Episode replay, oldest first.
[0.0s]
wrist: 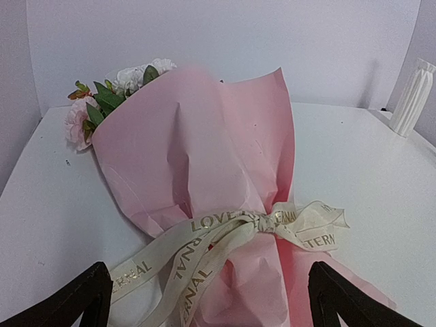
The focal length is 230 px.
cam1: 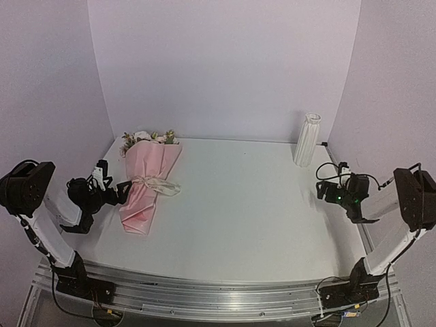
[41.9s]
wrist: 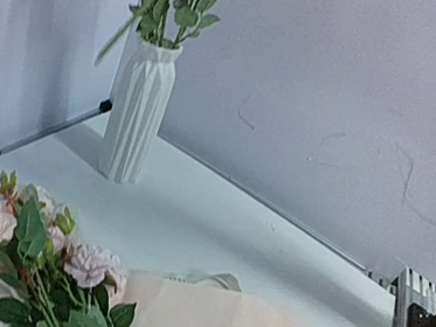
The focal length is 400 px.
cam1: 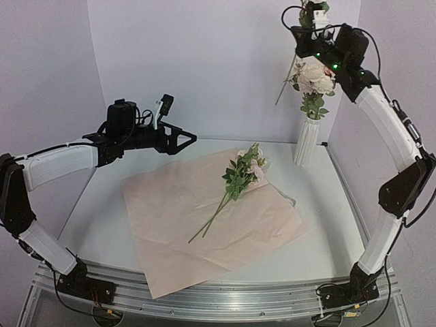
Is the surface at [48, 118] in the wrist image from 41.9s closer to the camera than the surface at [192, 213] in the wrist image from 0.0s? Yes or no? no
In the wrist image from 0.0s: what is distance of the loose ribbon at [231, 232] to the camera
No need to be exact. 0.16 metres
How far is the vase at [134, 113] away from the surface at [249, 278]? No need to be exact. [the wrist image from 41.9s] 0.30 metres
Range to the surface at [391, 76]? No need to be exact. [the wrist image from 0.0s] 0.66 metres
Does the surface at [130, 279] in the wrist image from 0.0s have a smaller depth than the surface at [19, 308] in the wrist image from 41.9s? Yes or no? yes
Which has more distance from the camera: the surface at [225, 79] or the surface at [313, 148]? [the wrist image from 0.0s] the surface at [225, 79]
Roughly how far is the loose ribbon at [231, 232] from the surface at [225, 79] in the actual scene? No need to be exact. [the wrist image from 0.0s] 0.41 metres
